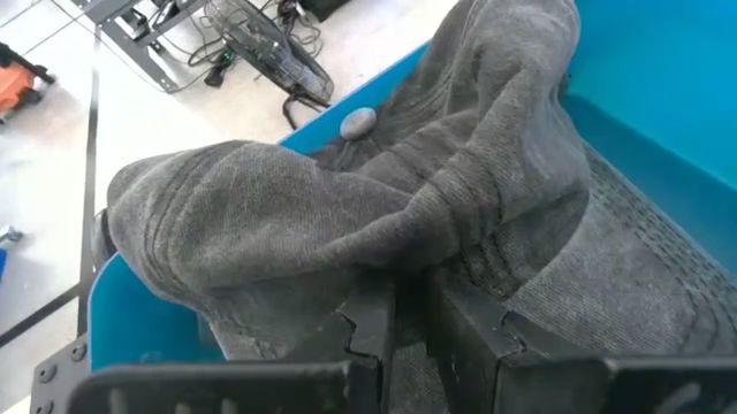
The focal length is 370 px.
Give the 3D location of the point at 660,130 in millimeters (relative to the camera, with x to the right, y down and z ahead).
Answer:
(117, -33, 150)

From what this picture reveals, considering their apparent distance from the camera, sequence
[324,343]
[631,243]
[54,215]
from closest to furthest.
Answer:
[324,343]
[631,243]
[54,215]

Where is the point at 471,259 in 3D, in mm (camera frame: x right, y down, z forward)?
(28, 13, 103)

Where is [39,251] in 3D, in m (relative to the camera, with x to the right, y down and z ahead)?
(-1.410, 0.172, 1.567)

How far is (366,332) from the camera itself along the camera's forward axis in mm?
66

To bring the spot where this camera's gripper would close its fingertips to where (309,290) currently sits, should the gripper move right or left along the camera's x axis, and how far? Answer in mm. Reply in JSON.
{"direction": "left", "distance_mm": 27}

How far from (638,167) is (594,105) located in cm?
3.4

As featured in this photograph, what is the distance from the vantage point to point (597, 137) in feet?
0.549

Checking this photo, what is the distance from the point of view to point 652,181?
14.9 centimetres

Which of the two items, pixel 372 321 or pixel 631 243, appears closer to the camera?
pixel 372 321

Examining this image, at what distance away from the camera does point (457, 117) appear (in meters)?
0.127

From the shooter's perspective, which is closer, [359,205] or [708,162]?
[359,205]

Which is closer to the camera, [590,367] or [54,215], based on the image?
[590,367]

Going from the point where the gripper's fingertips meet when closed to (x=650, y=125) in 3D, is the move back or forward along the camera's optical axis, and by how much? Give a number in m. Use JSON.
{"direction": "forward", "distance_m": 0.043}

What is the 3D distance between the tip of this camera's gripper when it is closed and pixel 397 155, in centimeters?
4.3

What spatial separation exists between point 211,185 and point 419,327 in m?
0.070

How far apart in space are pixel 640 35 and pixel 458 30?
76 millimetres

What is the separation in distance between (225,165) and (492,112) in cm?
7.7

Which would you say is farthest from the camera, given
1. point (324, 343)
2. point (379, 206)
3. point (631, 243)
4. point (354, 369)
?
point (631, 243)

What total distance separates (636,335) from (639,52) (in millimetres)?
115

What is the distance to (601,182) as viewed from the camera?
13.4 centimetres

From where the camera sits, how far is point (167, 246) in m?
0.105

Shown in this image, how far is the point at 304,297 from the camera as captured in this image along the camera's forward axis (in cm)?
10.5

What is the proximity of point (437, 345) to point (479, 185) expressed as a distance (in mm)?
41

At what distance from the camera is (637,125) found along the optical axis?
0.156 meters

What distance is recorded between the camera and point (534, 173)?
98mm

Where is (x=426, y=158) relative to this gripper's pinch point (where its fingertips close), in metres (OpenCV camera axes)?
(0.008, -0.037, 0.014)
